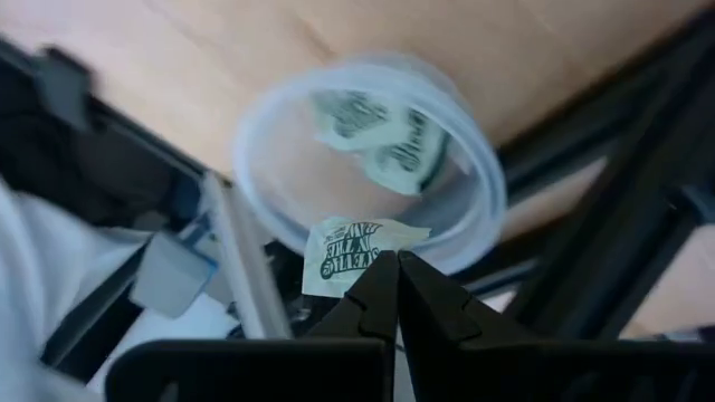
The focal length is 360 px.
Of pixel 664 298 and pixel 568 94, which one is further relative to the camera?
pixel 664 298

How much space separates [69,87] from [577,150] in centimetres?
28.5

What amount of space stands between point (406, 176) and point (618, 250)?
81mm

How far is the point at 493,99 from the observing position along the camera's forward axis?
0.160 m

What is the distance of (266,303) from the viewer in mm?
214

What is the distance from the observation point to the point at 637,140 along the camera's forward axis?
4.45 inches

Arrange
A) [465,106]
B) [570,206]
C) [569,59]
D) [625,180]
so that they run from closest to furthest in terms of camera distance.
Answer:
[625,180] < [569,59] < [465,106] < [570,206]

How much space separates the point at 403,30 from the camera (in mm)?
149

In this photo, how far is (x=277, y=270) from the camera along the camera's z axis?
225 mm

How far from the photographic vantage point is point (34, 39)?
210 millimetres

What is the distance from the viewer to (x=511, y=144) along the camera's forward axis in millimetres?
172

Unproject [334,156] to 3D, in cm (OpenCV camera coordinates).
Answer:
(-1.4, -2.8, 21.2)

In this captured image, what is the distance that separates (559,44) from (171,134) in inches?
8.94

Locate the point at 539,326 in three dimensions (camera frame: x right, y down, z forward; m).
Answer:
(0.055, 0.037, 0.109)

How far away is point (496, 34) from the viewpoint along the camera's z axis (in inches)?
5.53

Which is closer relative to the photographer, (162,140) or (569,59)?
(569,59)

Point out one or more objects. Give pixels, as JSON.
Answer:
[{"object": "sachet", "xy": [360, 254]}]

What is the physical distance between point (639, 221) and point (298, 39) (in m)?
0.149
